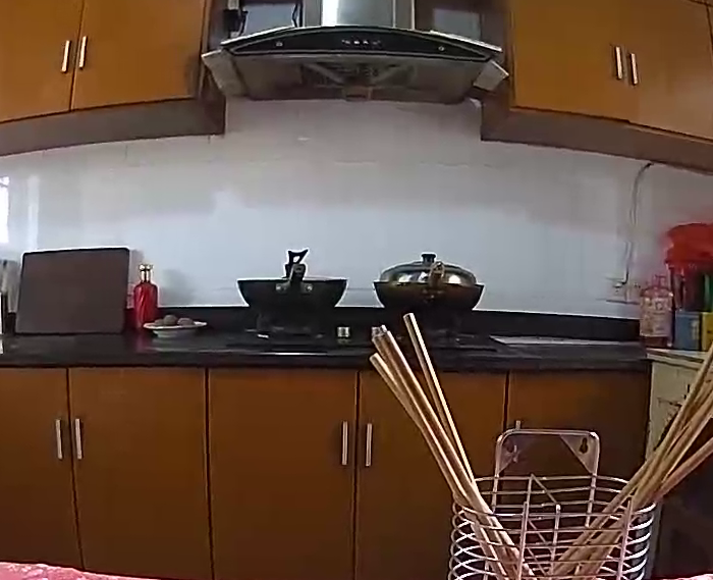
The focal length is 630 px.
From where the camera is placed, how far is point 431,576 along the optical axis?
152.0 cm

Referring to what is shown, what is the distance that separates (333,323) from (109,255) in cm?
83.2

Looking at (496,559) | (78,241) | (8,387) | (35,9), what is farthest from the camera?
(78,241)

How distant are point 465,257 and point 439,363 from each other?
66.6 centimetres

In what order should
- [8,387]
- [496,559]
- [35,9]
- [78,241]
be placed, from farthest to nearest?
[78,241] → [35,9] → [8,387] → [496,559]

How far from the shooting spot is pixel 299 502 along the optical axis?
4.944 ft

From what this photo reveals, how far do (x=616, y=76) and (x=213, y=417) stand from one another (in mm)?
1541

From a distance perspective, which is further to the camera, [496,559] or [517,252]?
[517,252]

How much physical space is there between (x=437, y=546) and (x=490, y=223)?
3.599 feet

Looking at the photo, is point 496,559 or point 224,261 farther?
point 224,261

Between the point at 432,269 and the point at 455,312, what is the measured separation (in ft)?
0.48

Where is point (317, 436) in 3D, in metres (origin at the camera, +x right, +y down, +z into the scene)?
(-0.097, 0.358, 1.511)

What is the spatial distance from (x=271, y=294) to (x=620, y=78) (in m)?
1.25

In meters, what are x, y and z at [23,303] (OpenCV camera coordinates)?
(-1.146, 0.002, 1.969)

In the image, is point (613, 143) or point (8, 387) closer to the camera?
point (8, 387)

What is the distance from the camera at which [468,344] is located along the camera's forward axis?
1711mm

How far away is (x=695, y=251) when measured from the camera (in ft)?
6.47

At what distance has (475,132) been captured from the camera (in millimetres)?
2123

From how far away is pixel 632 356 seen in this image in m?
1.58

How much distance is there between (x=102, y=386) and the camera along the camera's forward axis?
149.1 cm

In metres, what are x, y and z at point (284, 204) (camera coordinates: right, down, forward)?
(-0.237, -0.290, 2.090)

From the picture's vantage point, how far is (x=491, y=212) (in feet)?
6.93

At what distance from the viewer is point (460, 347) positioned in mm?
1664
